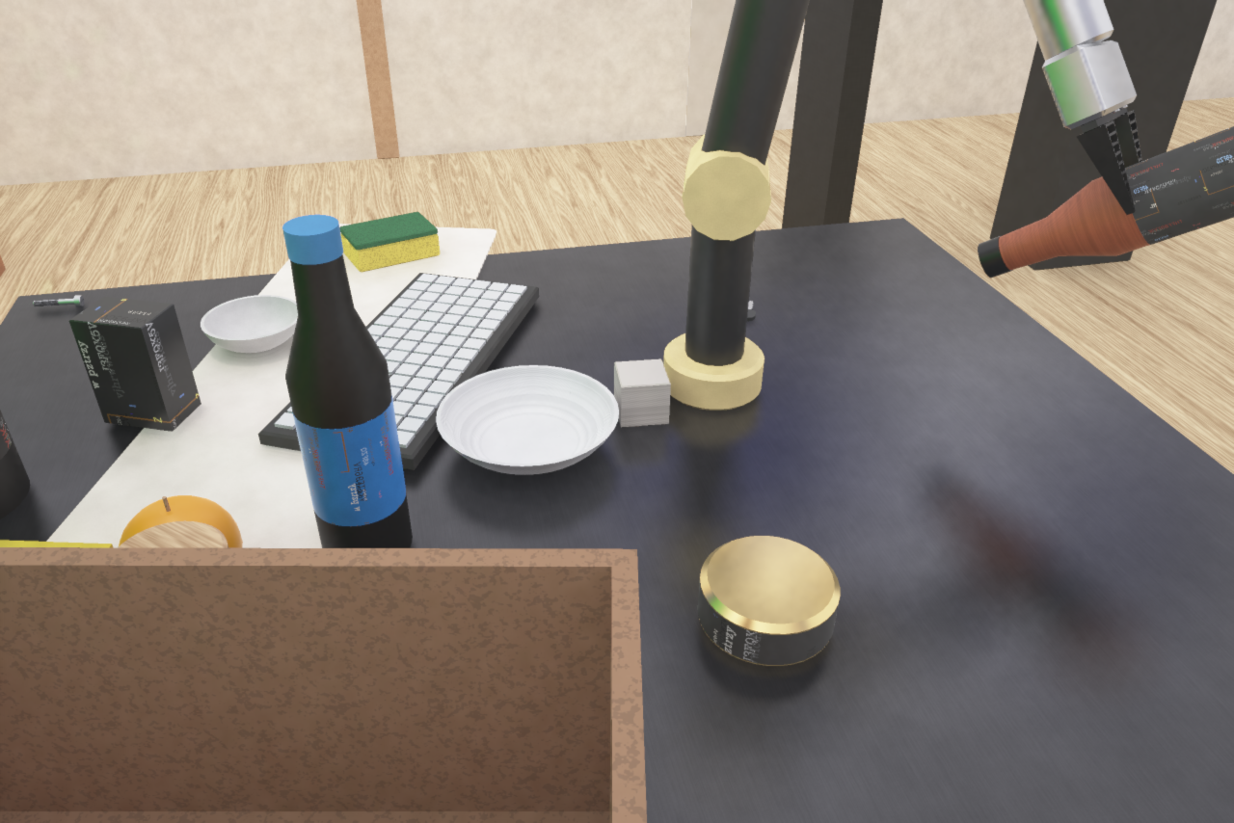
**How far away does the box seen at (x=137, y=362) sit from the point where this was shot?**
28.5 inches

**How much distance separates the camera from the bottle seen at (x=341, y=400)?**
21.7 inches

**For this image, determine the depth of the bolt seen at (x=62, y=302).**
36.7 inches

